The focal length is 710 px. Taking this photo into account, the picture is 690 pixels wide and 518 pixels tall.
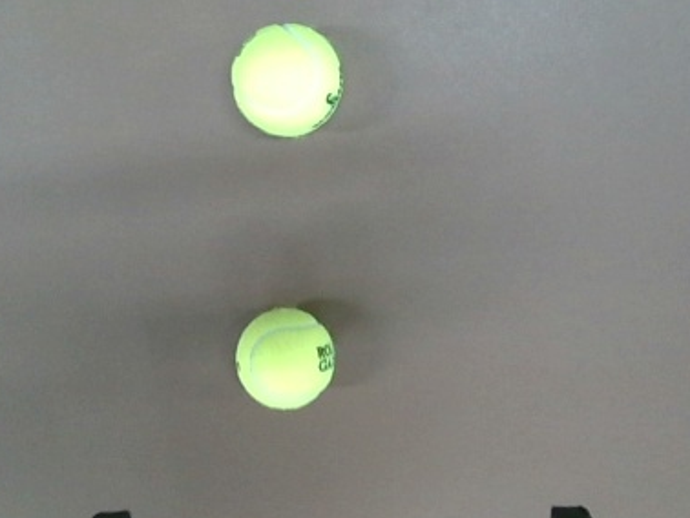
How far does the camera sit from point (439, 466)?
1.759 feet

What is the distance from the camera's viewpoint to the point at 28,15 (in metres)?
0.471

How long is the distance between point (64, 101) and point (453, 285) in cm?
29.2

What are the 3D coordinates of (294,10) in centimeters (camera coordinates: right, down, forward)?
(-3.2, -16.0, 45.8)

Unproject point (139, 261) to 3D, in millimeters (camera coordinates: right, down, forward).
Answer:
(-145, 2, 510)

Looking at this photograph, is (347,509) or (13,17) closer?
(13,17)

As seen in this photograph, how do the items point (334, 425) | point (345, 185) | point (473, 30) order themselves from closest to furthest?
1. point (473, 30)
2. point (345, 185)
3. point (334, 425)

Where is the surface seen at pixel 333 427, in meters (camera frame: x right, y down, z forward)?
(-0.008, 0.127, 0.534)

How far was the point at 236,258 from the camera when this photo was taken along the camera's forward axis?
50.4cm

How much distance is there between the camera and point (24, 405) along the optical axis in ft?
1.793

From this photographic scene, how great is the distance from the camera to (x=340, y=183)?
48.5cm

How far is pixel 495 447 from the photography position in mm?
529

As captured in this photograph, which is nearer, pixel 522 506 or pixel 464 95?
pixel 464 95

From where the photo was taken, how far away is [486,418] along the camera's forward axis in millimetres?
523

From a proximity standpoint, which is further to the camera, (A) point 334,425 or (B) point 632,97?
(A) point 334,425

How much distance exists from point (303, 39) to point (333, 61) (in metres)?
0.021

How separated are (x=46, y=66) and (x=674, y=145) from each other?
1.384 feet

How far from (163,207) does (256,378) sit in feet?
0.449

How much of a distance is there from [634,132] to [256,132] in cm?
25.3

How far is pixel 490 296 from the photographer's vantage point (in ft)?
1.633

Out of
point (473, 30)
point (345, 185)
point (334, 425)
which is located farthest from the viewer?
point (334, 425)

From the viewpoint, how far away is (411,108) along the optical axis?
1.535ft

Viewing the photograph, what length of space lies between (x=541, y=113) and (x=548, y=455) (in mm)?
255
